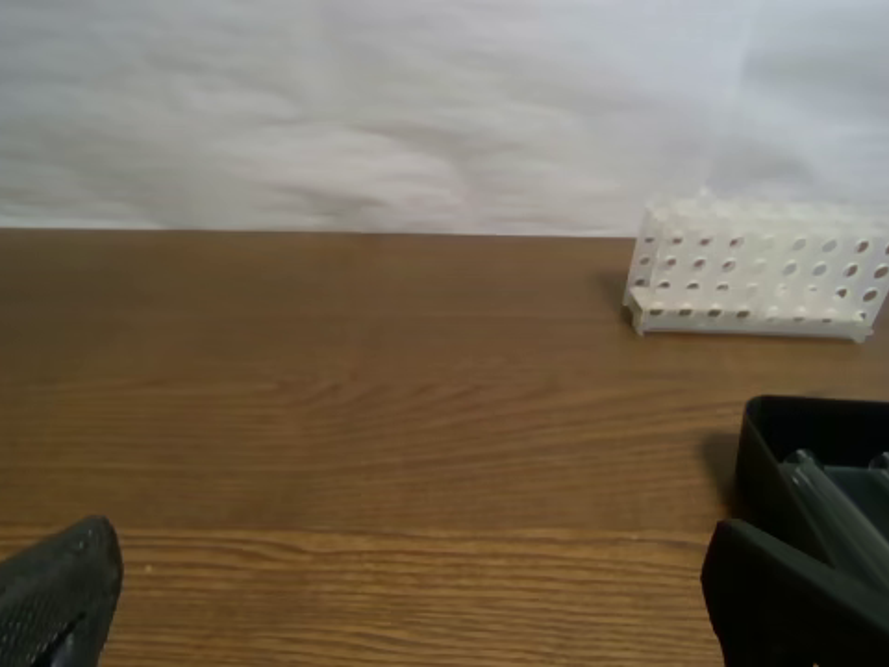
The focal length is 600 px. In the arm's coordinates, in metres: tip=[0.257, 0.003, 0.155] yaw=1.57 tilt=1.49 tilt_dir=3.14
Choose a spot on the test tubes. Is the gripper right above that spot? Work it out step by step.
Test tubes: pixel (851, 525)
Going straight down, the gripper lands: below the image
Offset right in the image ≈ 0.217 m
Offset up in the image ≈ 0.157 m
Image right, in the arm's axes = (cos(yaw), sin(yaw)) = (cos(1.57), sin(1.57)) = (0.001, 1.000)
Image up, in the arm's axes = (-sin(yaw), cos(yaw)) = (-1.000, 0.001)
Move = offset right × image right + offset up × image up = 0.217 × (0.001, 1.000) + 0.157 × (-1.000, 0.001) = (-0.157, 0.217) m
Goal = tip + move = (0.257, 0.003) + (-0.157, 0.217) = (0.100, 0.220) m
Distance to move = √((-0.157)² + 0.217²) = 0.268 m
Lined up (within 0.02 m)? 0.268 ≥ 0.02, so no
